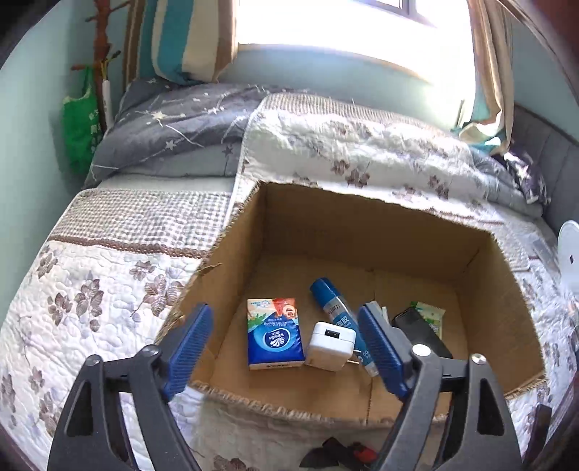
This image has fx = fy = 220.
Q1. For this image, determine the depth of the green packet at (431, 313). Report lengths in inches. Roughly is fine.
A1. around 9 inches

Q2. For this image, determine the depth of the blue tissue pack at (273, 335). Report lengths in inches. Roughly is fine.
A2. around 8 inches

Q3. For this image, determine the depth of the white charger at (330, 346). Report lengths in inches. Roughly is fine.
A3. around 7 inches

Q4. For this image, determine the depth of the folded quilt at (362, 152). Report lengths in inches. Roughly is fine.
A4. around 20 inches

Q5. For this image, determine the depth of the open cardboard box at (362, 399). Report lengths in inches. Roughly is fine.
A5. around 7 inches

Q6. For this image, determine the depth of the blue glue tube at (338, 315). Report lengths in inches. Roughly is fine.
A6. around 9 inches

